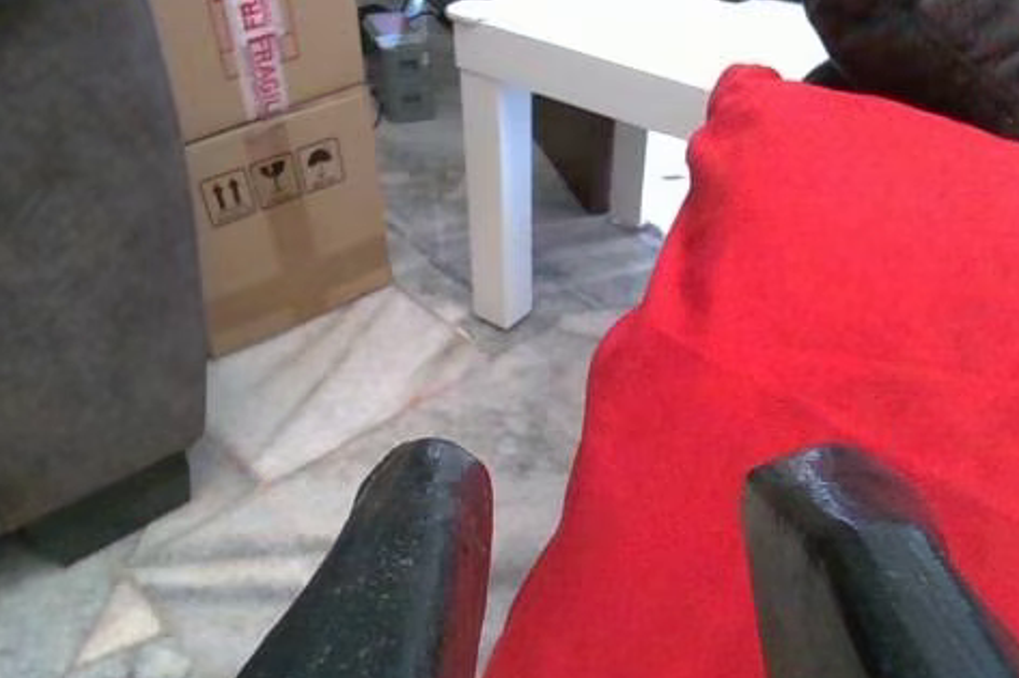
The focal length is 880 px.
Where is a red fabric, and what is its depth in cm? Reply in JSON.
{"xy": [994, 313], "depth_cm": 24.1}
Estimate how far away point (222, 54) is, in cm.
76.9
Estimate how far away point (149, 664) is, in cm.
67.6
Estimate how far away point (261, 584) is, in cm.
73.2
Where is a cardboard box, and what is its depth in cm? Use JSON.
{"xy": [285, 188], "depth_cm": 87.2}
